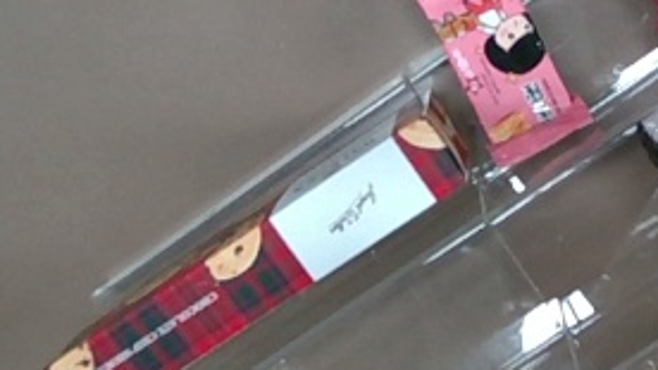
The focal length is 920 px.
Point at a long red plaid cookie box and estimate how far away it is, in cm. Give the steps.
Pixel: (396, 173)
Opposite edges: (232, 227), (280, 301)
Size in pixels = √((280 - 232)² + (301 - 227)²) = 88 px
Actual size ≈ 4.5 cm
Depth = focal length × actual size / size in pixels = 920 × 4.5 / 88 = 47.0 cm
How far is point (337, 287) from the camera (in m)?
0.56
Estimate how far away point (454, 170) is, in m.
0.45
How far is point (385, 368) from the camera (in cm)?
57.2
